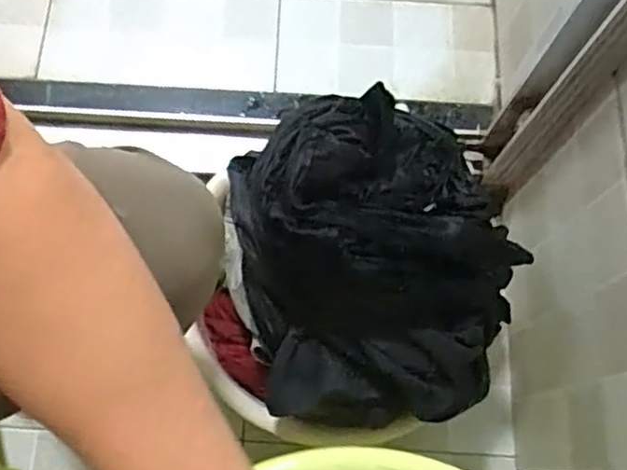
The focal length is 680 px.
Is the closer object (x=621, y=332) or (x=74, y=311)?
(x=74, y=311)

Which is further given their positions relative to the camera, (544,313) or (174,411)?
(544,313)

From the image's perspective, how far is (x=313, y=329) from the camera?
0.554 m

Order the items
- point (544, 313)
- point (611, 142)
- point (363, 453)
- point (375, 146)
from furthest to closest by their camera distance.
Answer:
1. point (544, 313)
2. point (611, 142)
3. point (375, 146)
4. point (363, 453)

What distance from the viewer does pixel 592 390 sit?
1.937 feet

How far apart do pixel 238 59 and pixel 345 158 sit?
39.3 cm

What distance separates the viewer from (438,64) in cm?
87.8

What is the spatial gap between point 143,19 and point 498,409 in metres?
0.646

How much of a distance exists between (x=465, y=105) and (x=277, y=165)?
416 millimetres

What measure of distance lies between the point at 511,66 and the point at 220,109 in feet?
1.204

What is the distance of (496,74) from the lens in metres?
0.889

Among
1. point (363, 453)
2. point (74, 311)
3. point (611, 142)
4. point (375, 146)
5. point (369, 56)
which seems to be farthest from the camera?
point (369, 56)

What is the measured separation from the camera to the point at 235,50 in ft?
2.837

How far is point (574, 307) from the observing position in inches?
26.15

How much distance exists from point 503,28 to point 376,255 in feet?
1.661

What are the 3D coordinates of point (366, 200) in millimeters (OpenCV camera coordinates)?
(40, -26, 523)

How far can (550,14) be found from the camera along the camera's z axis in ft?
2.601

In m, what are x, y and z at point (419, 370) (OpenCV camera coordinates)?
(0.087, 0.112, 0.570)

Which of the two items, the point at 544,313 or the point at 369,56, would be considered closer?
the point at 544,313

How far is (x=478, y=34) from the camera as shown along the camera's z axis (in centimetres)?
90.1

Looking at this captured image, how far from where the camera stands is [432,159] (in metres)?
0.596

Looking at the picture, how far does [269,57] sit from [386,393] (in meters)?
0.472

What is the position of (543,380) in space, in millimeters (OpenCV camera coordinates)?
(229, 145, 700)
